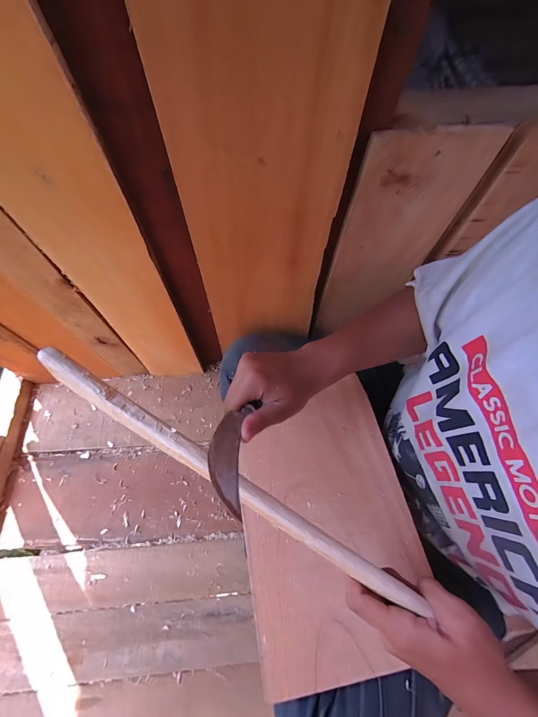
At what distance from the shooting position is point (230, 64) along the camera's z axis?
0.223 meters

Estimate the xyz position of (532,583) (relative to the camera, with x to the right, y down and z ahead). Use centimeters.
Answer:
(21.8, 18.7, 24.9)

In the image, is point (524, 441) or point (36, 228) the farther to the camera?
point (36, 228)

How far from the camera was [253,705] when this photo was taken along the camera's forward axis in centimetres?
47.2

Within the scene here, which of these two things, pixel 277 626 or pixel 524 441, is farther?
pixel 277 626

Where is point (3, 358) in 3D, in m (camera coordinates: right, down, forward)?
(-0.490, 0.000, 0.555)

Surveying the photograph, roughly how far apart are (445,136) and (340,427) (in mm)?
341

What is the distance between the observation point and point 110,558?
54.4cm

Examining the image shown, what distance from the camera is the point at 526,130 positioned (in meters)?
0.281

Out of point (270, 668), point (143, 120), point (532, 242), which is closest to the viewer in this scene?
point (532, 242)

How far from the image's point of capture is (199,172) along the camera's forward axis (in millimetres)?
281

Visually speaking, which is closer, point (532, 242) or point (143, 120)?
point (532, 242)

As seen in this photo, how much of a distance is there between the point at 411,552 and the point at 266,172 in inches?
17.60

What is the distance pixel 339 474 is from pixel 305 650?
181 mm

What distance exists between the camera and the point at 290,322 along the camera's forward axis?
53.0cm

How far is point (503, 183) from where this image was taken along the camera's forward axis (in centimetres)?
32.3

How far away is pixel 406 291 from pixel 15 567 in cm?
79.4

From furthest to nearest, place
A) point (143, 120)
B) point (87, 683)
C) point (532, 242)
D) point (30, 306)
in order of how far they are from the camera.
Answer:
point (87, 683), point (30, 306), point (143, 120), point (532, 242)

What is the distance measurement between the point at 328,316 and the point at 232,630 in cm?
55.8

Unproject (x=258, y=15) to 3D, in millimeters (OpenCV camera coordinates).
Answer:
(-7, -238, 208)

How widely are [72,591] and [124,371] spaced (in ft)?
1.318

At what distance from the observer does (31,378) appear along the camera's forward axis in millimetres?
642

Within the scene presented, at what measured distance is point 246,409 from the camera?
0.293 m
